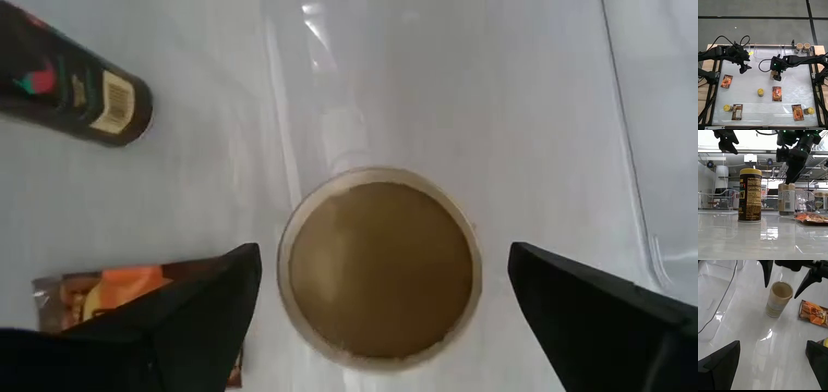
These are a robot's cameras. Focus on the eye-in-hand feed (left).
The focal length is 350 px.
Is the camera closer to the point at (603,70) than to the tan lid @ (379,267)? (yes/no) No.
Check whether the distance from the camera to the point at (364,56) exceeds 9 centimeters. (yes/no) Yes.
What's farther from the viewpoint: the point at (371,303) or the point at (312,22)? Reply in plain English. It's the point at (312,22).
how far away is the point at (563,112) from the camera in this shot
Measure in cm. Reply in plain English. It's 20.9 centimeters away.
